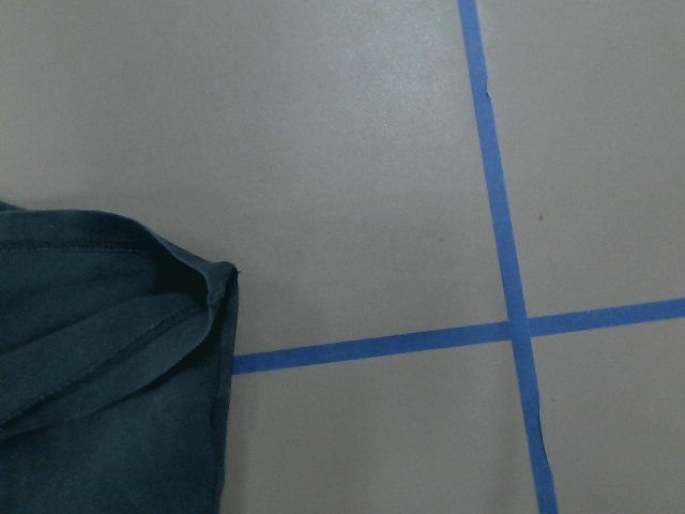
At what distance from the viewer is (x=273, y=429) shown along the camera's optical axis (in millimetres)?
255

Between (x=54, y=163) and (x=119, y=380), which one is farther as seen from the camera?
(x=54, y=163)

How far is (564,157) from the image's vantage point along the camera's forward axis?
27.0 cm

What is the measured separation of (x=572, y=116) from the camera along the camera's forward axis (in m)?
0.27

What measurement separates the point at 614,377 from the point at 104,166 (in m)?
0.29

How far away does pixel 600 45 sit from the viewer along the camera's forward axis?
278 mm

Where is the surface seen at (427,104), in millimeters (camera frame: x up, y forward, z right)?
(84, 276, 47)

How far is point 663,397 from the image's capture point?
25.2 cm

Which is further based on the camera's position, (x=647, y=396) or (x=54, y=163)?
(x=54, y=163)

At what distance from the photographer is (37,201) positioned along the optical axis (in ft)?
0.89

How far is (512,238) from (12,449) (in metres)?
0.28

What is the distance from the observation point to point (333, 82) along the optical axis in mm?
279

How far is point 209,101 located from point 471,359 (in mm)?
201

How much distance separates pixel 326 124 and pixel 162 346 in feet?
0.48

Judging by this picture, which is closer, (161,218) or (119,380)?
(119,380)

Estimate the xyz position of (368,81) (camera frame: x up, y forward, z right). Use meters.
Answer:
(0.098, 0.279, 0.014)

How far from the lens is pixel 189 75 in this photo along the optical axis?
0.923ft

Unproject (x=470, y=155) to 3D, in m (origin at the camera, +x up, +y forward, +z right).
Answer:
(0.055, 0.271, 0.069)

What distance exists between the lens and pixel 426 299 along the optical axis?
10.31 inches

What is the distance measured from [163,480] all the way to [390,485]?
0.11 metres
